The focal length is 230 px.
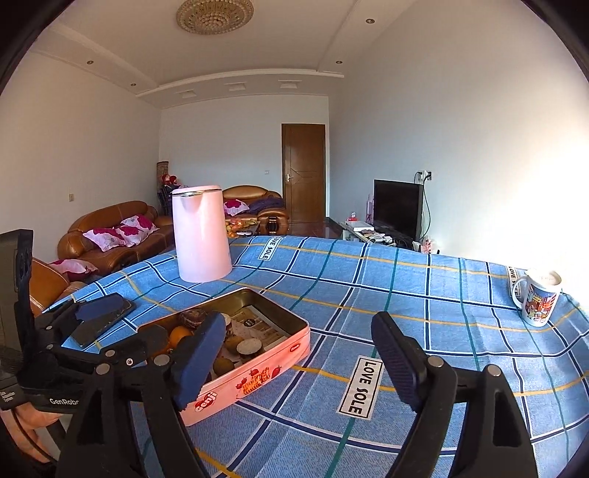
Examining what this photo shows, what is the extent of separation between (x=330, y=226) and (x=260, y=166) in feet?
5.99

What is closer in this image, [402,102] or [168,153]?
[402,102]

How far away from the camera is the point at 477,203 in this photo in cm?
105.4

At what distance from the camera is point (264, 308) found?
0.35 meters

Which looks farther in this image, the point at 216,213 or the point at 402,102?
the point at 402,102

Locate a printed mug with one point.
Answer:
(537,302)

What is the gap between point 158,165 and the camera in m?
3.72

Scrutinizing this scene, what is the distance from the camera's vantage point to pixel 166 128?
358.7 cm

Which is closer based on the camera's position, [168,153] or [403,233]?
[403,233]

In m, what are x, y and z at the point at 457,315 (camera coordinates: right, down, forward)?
(0.291, 0.113, 0.323)

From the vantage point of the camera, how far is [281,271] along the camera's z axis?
0.52m

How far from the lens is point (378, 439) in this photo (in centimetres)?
15.1

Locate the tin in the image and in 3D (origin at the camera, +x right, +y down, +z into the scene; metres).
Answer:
(258,375), at (-0.043, 0.134, 0.220)

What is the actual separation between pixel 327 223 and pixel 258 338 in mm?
4395

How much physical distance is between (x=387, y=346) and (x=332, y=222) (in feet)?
14.58

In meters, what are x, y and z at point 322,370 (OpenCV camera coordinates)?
(0.031, 0.143, 0.249)

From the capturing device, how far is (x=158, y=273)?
0.49 m

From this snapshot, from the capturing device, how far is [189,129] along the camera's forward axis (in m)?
3.68

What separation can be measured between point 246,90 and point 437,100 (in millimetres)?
3592
